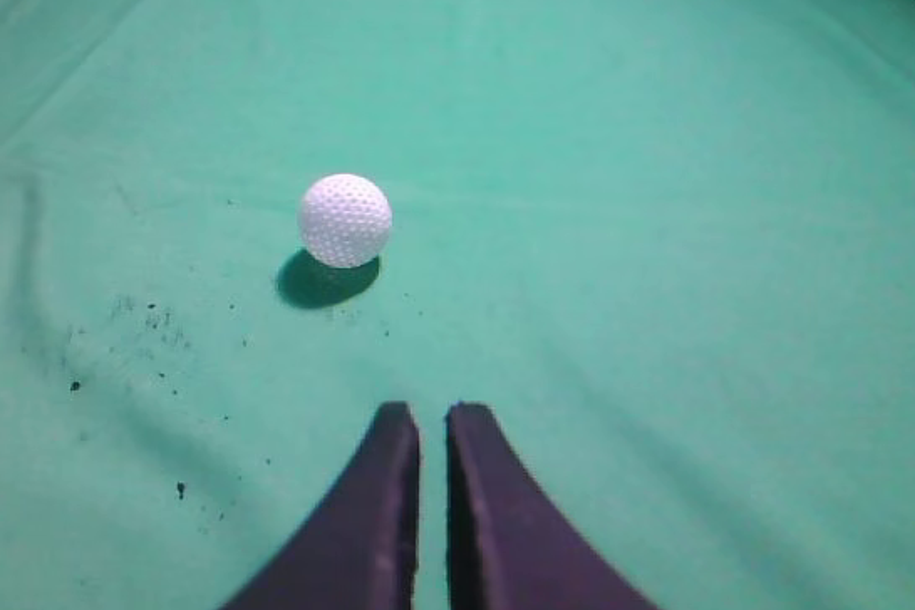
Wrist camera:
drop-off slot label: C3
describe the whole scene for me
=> A white dimpled ball sits on a green cloth, casting a dark shadow just below it. The cloth has some soft creases and small dark specks, mostly on the left. Two dark gripper fingers reach in from the bottom edge, with a narrow gap between them.
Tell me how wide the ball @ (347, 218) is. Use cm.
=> roughly 4 centimetres
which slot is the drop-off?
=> Slot C3
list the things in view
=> A white dimpled ball, a green cloth surface with dark specks, and two dark gripper fingers.
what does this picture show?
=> A gripper's two dark fingers pointing toward a white dimpled ball resting on a green cloth.
